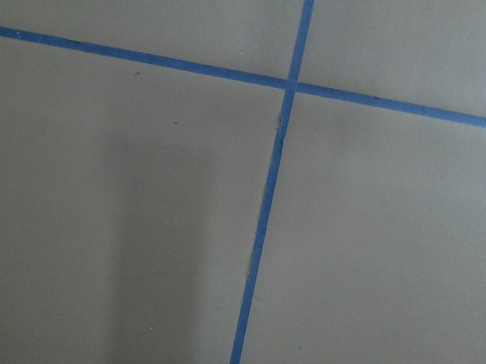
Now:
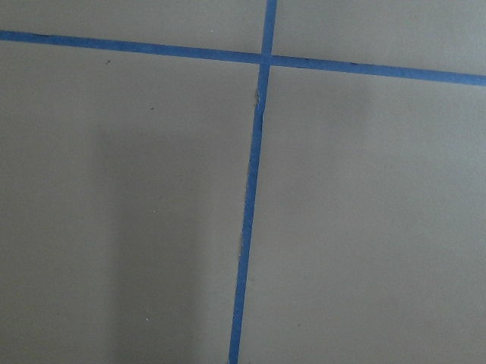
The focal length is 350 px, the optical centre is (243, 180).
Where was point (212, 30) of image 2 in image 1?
[242, 52]
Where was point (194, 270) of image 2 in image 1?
[202, 284]
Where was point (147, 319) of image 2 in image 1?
[151, 329]
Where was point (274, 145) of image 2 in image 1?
[292, 169]
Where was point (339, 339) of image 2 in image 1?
out of view
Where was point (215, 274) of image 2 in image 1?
[222, 290]
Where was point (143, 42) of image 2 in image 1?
[173, 56]
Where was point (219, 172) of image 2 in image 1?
[236, 191]
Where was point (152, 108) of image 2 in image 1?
[175, 122]
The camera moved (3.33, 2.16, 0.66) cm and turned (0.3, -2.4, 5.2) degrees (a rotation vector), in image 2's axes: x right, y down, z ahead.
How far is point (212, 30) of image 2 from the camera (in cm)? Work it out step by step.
Match in image 1: (242, 52)
Lens distortion: small
Corrected for the turn = (242, 52) rotated by (-0.3, 2.4, -5.2) degrees = (245, 54)
Parallax in x = 245 - 212 = 33 px
Pixels from centre = 245 - 243 = 2 px
Depth = (focal length * move right - pixels from centre * move ahead) / parallax = (350 * 3.33 - 2 * 0.66) / 33 = (1165.5 - 1.32) / 33 = 1164.18 / 33 = 35.3 cm
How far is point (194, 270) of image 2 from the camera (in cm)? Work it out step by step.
Match in image 1: (202, 284)
Lens distortion: small
Corrected for the turn = (202, 284) rotated by (-0.3, 2.4, -5.2) degrees = (226, 288)
Parallax in x = 226 - 194 = 32 px
Pixels from centre = 226 - 243 = -17 px
Depth = (focal length * move right - pixels from centre * move ahead) / parallax = (350 * 3.33 - (-17) * 0.66) / 32 = (1165.5 - (-11.22)) / 32 = 1176.72 / 32 = 36.8 cm
